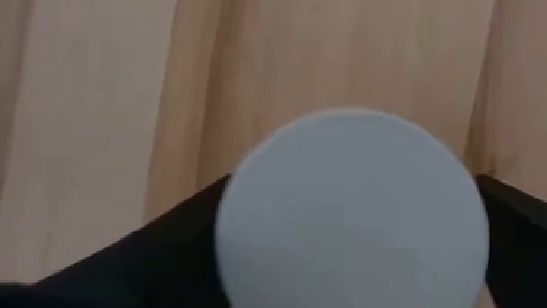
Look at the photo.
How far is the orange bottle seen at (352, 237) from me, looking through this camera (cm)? 7.8 cm.
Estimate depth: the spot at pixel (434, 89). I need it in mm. 136 mm.
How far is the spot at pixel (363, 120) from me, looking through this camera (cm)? 7.7 cm.
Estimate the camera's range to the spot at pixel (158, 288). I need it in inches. 2.5 in.
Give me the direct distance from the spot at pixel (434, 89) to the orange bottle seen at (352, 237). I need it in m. 0.075 m.
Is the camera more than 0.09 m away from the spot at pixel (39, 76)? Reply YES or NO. YES.
